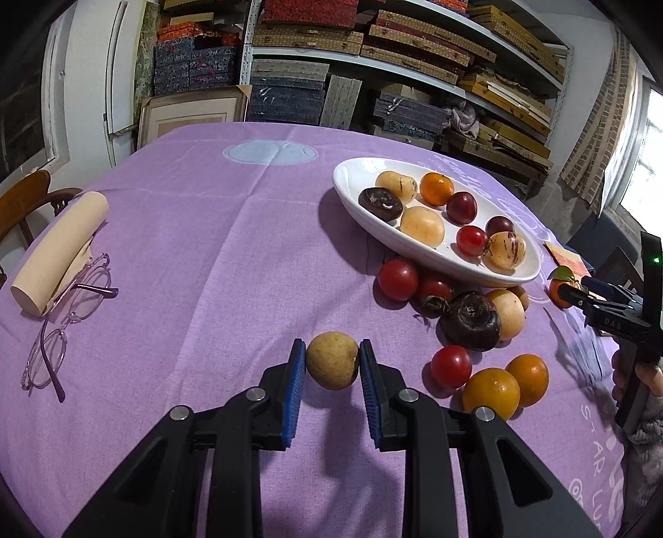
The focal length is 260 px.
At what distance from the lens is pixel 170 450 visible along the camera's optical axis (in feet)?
0.154

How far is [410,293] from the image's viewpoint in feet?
0.575

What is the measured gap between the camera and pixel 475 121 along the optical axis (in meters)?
1.167

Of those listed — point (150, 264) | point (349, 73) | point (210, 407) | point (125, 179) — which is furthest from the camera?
point (349, 73)

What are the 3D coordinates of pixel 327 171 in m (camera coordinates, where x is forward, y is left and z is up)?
(0.354, 0.008, 0.165)

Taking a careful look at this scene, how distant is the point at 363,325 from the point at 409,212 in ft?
0.360

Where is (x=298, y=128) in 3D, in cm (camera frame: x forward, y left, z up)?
(54.8, 8.7, 38.4)

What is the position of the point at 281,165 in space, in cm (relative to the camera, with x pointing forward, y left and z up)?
(34.9, 7.9, 17.7)

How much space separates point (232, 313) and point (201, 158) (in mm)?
327

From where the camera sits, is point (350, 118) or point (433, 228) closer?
point (433, 228)

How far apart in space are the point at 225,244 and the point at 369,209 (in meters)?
0.132

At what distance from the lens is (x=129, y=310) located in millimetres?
139

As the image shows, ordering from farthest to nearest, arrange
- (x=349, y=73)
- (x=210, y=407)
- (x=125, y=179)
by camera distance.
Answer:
(x=349, y=73) → (x=125, y=179) → (x=210, y=407)

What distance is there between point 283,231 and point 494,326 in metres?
0.192

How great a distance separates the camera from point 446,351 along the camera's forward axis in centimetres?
14.0

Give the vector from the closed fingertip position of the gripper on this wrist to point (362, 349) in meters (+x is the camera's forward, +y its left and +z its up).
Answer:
(-0.020, -0.013, 0.005)

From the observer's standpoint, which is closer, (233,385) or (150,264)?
(233,385)

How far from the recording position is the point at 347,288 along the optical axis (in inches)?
7.51

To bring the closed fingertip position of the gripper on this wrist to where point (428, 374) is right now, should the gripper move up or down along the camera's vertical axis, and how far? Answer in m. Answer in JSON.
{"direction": "down", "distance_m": 0.025}

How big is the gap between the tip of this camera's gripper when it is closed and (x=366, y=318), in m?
0.050

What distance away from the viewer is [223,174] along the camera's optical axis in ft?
0.996

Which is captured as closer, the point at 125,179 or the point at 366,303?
the point at 366,303

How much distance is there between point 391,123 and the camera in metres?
1.145

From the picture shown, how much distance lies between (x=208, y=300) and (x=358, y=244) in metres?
0.140

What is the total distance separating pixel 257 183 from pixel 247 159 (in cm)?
10.4

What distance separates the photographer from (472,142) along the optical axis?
1084 millimetres

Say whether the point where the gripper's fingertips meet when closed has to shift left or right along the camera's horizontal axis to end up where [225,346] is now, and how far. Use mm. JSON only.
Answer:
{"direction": "left", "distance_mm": 65}
